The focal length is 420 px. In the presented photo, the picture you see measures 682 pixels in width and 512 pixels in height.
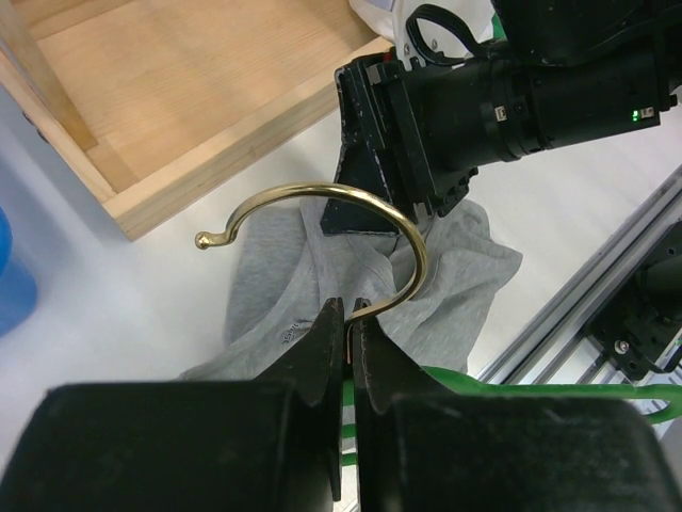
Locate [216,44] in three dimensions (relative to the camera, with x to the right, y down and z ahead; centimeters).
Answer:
(-13.5, -22.1, 42.9)

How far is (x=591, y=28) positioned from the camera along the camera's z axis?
0.154 m

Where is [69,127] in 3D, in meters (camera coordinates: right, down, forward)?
(-0.224, -0.104, 0.333)

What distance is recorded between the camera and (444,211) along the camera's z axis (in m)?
0.247

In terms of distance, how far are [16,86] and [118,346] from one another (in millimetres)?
219

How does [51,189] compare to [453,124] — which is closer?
[453,124]

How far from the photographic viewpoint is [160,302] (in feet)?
1.126

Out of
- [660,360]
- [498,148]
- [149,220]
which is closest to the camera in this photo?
[498,148]

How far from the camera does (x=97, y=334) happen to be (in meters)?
0.326

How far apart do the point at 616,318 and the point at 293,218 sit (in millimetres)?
329

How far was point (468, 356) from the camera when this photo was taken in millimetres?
378

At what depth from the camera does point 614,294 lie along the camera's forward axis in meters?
0.419

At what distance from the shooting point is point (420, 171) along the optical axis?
0.230 meters

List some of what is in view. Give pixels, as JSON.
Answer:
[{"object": "hanger", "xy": [418, 251]}]

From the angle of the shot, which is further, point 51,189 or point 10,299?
point 51,189

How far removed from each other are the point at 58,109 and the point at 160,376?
0.718 ft

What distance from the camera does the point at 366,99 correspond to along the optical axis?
0.725ft

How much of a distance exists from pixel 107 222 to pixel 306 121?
203 mm
